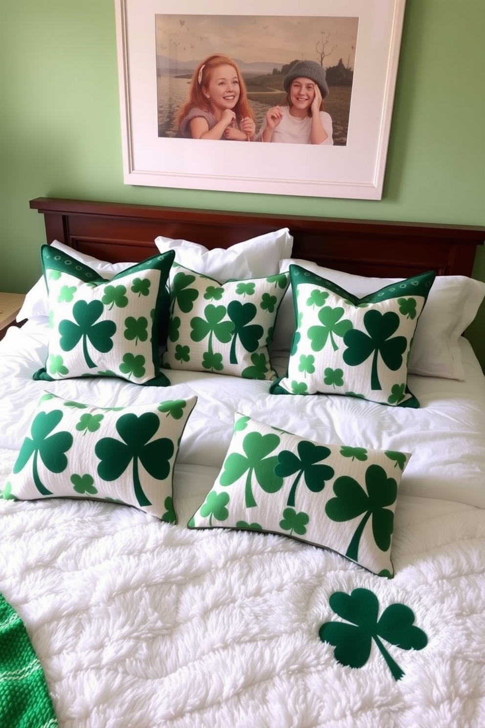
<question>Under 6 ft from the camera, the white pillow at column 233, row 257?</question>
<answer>no</answer>
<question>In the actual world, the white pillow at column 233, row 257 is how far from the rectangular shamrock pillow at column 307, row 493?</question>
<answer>3.5 ft</answer>
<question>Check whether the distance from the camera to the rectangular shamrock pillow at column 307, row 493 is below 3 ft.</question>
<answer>no</answer>
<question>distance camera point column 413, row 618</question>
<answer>6.4 ft</answer>
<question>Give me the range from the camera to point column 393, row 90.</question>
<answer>9.2 ft</answer>
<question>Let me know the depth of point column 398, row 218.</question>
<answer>9.8 ft</answer>
